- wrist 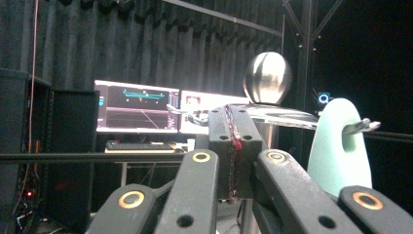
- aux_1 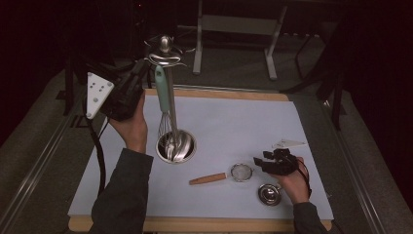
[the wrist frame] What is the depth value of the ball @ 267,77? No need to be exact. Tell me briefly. Looks like 137 mm.
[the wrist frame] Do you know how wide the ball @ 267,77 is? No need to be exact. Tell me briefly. Around 29 mm, I'd say.
